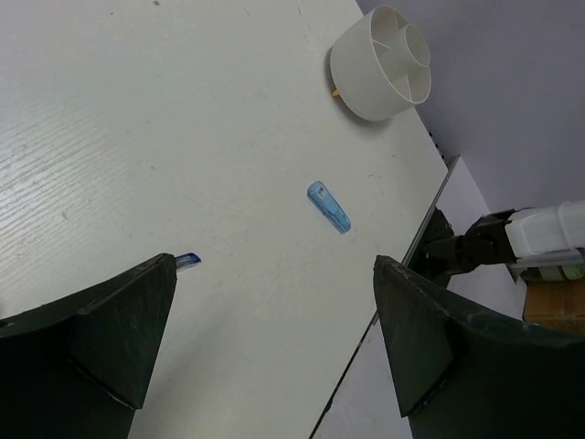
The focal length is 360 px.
How wide does the bowl measure, in cm? Reply in plain English.
Approximately 14.4 centimetres.
Tell me the distance from the viewpoint to the bowl. (in cm) Reply in plain English.
I'd say 47.0 centimetres.
